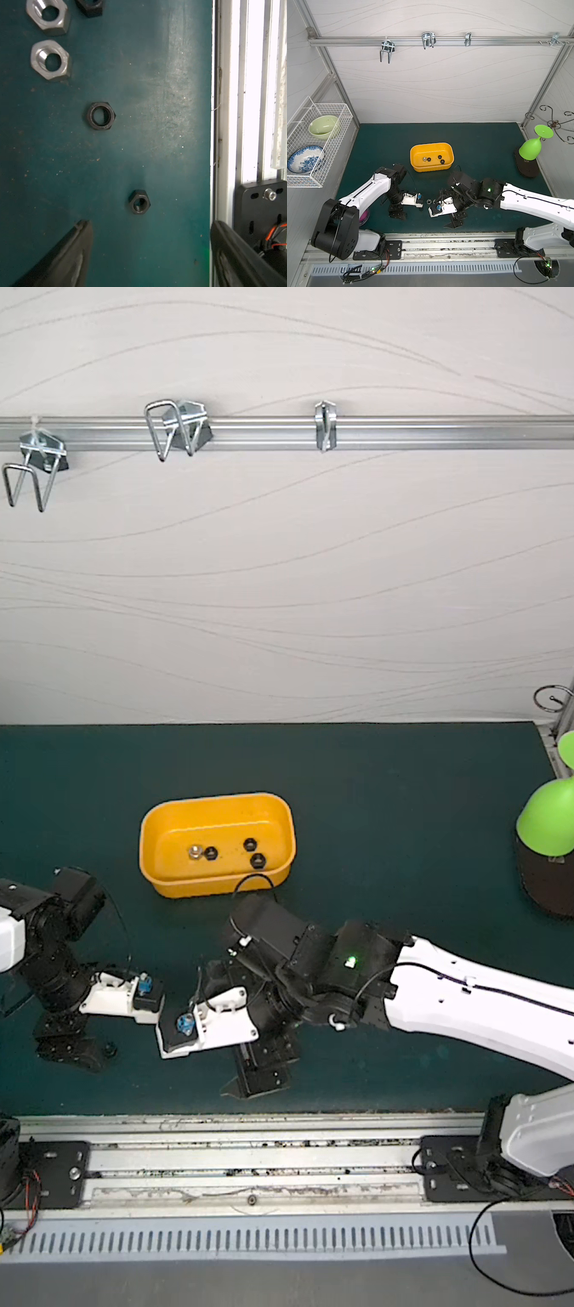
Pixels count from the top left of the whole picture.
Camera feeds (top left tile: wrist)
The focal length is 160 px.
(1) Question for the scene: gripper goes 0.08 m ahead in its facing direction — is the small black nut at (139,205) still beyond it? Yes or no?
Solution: No.
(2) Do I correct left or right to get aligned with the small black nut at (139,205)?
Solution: Left, I think.
